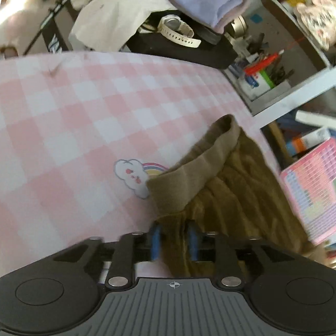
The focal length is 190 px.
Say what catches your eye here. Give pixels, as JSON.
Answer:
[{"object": "waistband", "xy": [201, 165]}]

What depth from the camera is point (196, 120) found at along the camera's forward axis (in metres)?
0.286

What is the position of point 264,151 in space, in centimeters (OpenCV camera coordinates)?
(24.6, -4.5, 45.1)

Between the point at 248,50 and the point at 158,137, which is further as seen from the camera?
the point at 248,50

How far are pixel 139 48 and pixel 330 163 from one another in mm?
571

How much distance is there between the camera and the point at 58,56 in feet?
0.547

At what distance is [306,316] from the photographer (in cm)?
3.2

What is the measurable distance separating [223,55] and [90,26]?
1.100ft

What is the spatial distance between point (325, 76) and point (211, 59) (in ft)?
1.010

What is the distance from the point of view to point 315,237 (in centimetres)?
46.8

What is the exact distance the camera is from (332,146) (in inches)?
15.93

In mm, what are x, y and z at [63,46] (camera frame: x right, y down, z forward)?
(-465, -542, 635)

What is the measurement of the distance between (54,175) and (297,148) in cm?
58.0

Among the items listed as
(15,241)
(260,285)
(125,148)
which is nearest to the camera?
(260,285)

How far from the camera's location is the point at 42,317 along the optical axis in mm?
34

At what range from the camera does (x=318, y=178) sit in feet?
1.427

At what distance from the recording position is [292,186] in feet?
1.507

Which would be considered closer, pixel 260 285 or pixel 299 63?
pixel 260 285
